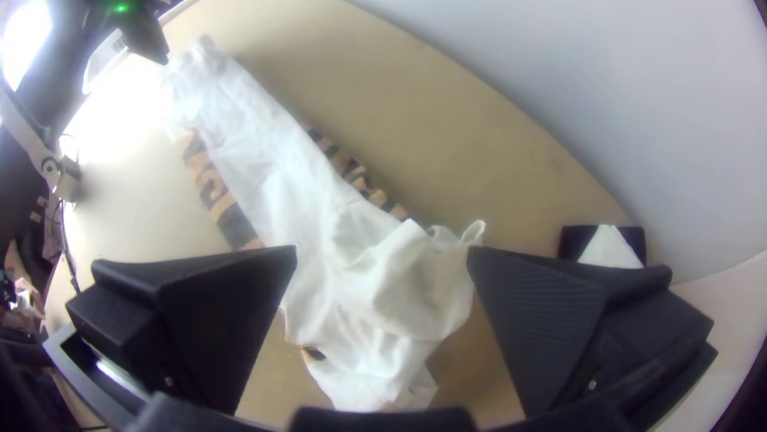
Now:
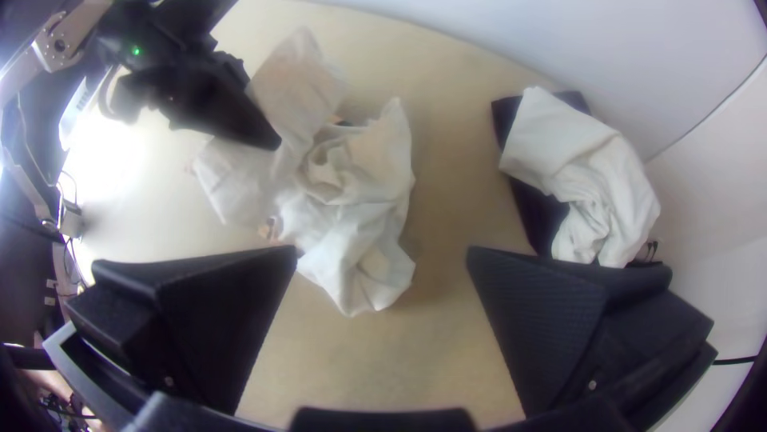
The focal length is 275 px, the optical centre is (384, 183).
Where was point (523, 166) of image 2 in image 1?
hidden
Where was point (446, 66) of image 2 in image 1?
[529, 165]
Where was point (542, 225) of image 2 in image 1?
hidden
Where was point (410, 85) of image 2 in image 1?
[488, 181]
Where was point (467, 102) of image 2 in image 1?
[540, 219]
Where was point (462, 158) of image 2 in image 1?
hidden
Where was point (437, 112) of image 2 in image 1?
[508, 224]
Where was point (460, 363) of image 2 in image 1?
out of view
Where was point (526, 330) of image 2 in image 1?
on the gripper
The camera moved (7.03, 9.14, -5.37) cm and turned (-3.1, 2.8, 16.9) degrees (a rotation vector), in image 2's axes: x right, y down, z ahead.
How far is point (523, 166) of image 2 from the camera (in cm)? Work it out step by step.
In image 1: hidden, so can't triangulate
Estimated depth ≈ 31.9 cm
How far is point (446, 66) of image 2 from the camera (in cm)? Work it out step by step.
In image 1: (529, 165)
Lens distortion: too large to triangulate
Estimated depth ≈ 41.5 cm
